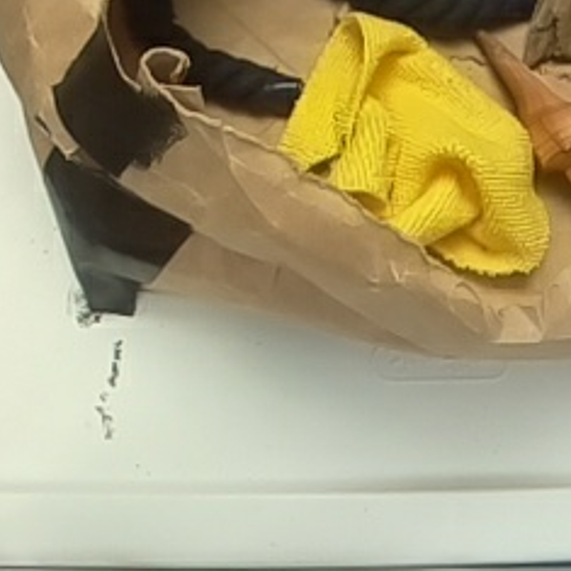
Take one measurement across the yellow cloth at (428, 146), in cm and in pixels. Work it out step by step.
Actual size ~ 9.7 cm
Opposite edges: (314, 70), (548, 226)
Apparent size = sqrt((548 - 314)**2 + (226 - 70)**2) = 281 px
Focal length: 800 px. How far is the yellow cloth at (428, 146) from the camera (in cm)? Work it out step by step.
Depth = focal length * actual size / apparent size = 800 * 9.7 / 281 = 27.6 cm
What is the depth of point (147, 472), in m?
0.280
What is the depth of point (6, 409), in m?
0.283
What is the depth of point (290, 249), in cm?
17.0
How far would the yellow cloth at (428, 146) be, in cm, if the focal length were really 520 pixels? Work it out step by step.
Depth = focal length * actual size / apparent size = 520 * 9.7 / 281 = 18.0 cm
